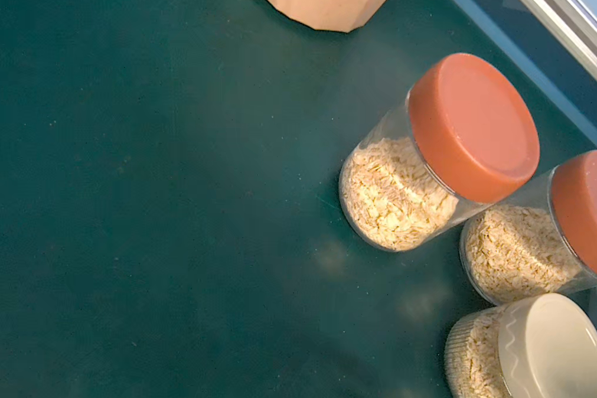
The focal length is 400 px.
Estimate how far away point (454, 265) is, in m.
0.325
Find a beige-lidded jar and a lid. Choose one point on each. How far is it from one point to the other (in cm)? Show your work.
Beige-lidded jar: at (527, 359), depth ~ 22.5 cm
Lid: at (471, 120), depth ~ 20.5 cm
Offset across the image ~ 12.7 cm
Depth offset = 22.5 - 20.5 = 2.0 cm
Distance = sqrt(offset across the image**2 + depth offset**2) = sqrt(12.7**2 + 2.0**2) = 12.9 cm
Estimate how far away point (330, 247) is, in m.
0.276
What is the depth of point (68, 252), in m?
0.205
